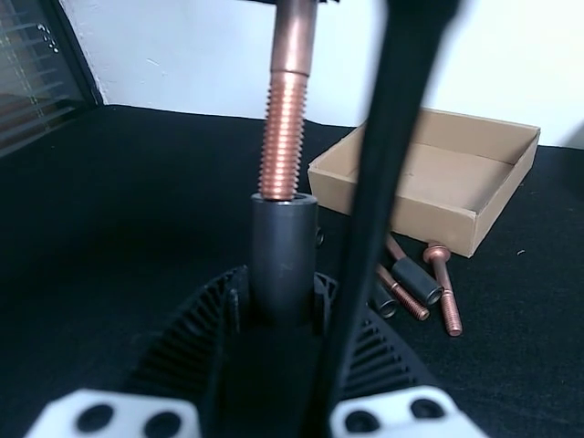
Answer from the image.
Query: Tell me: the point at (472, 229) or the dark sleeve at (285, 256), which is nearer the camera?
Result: Should be the dark sleeve at (285, 256).
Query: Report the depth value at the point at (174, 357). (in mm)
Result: It's roughly 88 millimeters from the lens.
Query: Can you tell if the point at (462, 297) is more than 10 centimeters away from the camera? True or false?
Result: True.
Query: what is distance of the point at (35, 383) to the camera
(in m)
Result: It's about 0.256 meters away.
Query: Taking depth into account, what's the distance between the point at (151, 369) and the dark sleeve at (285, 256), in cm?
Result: It's about 4.6 centimeters.
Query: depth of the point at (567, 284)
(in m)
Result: Depth: 0.269 meters.
